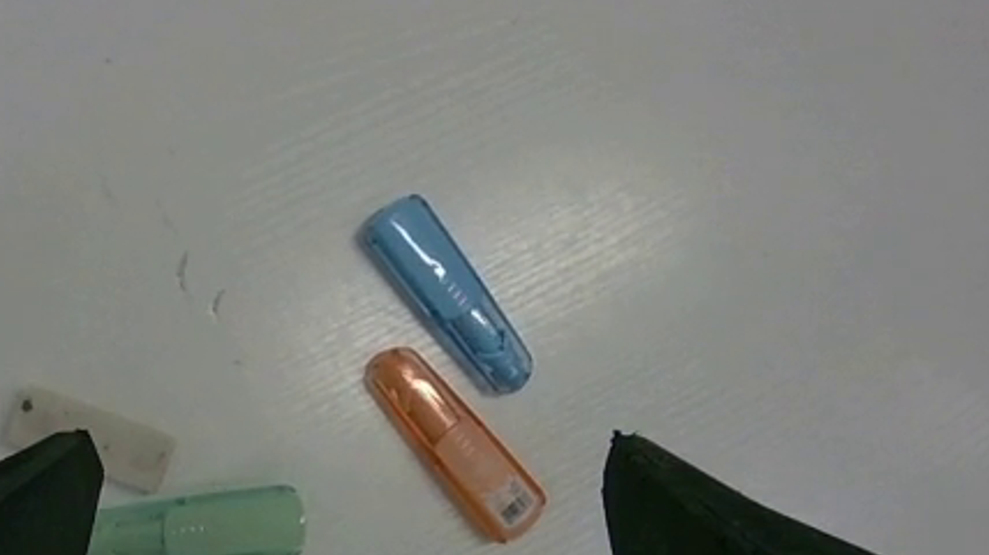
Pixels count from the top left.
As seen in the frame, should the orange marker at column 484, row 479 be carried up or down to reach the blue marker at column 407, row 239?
Up
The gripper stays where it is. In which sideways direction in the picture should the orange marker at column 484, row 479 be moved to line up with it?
Left
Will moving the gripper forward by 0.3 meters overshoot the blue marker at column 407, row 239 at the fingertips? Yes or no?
Yes
